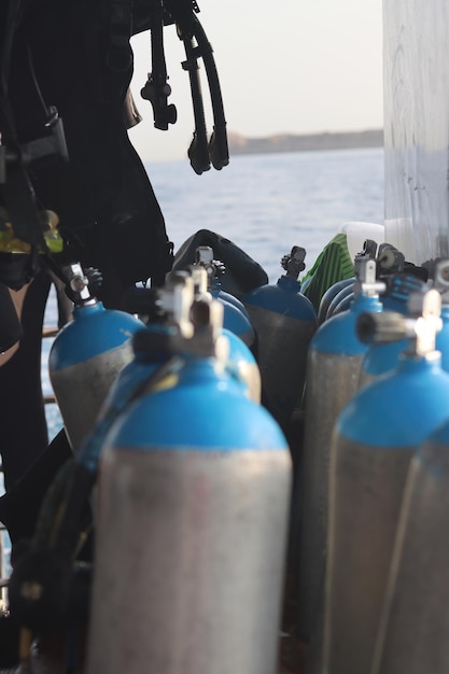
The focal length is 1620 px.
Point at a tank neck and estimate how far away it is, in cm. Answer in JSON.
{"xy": [419, 362], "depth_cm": 231.1}
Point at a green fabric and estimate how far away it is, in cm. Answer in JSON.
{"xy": [328, 269], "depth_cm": 373.7}
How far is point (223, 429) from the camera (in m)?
2.160
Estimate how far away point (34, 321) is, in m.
4.800
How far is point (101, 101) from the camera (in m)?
3.396
